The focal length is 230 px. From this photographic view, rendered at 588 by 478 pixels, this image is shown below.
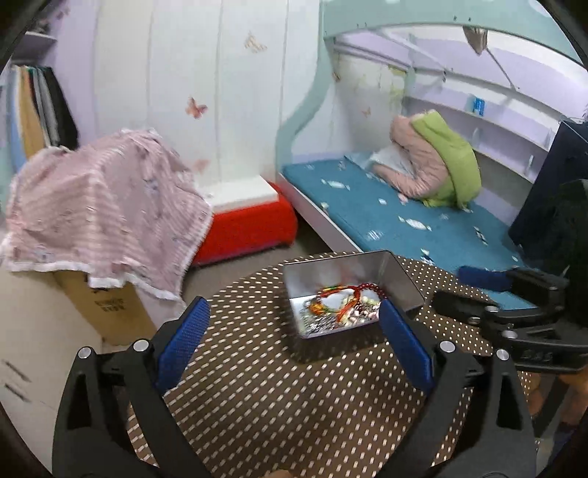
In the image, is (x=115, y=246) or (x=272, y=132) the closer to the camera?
(x=115, y=246)

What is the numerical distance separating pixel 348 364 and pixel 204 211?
1.038m

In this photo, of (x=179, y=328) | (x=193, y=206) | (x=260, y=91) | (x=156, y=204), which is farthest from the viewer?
(x=260, y=91)

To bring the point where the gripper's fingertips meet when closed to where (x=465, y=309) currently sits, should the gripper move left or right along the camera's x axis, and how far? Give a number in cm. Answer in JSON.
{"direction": "right", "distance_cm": 11.3}

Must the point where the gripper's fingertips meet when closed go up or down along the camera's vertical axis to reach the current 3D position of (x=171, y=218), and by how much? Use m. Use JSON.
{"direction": "up", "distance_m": 0.118}

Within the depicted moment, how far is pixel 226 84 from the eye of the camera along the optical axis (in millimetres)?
1023

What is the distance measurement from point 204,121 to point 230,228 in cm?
64.5

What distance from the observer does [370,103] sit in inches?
57.28

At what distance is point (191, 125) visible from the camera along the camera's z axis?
108.3 cm

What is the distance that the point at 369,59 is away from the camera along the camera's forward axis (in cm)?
122.3

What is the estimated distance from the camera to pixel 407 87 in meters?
1.452

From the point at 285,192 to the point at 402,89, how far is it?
54.61 inches

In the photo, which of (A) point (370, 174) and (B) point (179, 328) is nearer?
(B) point (179, 328)

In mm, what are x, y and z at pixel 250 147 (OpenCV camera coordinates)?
(-271, -558, 1322)

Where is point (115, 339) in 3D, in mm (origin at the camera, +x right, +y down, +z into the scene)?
(-861, 498, 749)

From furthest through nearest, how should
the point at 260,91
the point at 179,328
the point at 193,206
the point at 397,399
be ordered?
the point at 260,91 > the point at 193,206 > the point at 397,399 > the point at 179,328

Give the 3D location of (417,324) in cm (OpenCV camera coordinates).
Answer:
(5.5, 3.9, 8.5)

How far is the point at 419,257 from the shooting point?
0.785 metres

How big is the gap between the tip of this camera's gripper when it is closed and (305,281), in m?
0.144

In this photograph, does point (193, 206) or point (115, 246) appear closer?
point (115, 246)

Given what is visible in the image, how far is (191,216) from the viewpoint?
103.6 cm

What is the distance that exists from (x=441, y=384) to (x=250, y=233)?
1238 mm

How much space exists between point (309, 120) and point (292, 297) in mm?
1371

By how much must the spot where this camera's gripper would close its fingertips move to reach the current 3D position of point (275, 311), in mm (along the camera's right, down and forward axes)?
(-24, 60, 146)

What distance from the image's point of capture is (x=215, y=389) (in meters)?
0.187

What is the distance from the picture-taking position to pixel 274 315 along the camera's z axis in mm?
271

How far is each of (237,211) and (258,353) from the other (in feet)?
3.282
